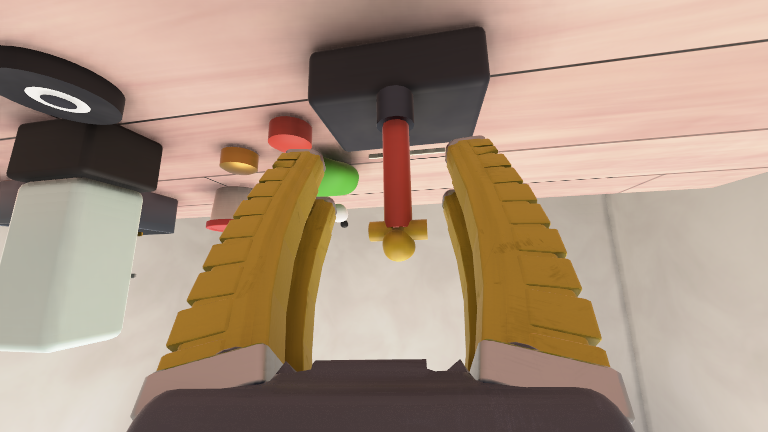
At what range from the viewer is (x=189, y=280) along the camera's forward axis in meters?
2.147

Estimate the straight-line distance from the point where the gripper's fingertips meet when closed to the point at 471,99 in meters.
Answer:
0.068

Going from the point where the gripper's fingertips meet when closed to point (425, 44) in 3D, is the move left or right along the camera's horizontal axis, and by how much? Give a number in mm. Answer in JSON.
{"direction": "right", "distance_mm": 21}

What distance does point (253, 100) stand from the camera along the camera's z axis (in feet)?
0.670

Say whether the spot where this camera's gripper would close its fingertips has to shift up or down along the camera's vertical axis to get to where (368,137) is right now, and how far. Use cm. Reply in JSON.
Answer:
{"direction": "up", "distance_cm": 3.9}

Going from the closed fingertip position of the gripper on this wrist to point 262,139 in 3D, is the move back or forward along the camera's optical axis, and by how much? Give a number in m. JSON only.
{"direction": "forward", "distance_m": 0.119}

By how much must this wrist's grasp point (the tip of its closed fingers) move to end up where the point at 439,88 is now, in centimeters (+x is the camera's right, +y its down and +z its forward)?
(2.8, -5.0, -0.4)

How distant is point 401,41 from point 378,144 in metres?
0.070

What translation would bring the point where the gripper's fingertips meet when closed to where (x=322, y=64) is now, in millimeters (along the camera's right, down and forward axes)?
(-36, -69, 8)

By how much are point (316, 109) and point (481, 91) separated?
0.092 meters

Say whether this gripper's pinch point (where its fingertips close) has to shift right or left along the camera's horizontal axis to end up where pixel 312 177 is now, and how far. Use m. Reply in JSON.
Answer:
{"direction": "left", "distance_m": 0.034}

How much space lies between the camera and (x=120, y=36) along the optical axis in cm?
14.7

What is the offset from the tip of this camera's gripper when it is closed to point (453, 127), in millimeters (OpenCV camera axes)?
(45, -42, 34)

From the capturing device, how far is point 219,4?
131mm

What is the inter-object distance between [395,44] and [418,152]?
78 millimetres

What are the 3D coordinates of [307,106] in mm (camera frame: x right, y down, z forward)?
(-60, -86, 213)

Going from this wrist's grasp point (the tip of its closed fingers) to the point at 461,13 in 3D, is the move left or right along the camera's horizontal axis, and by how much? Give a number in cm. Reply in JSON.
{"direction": "right", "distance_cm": 3.8}

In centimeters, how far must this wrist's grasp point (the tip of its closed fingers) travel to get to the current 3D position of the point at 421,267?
208.4

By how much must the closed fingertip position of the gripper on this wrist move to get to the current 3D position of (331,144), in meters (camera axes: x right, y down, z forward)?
(-0.055, -0.057, 0.132)

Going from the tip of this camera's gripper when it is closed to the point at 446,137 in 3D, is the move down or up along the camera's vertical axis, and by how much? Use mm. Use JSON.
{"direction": "up", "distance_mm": 39}
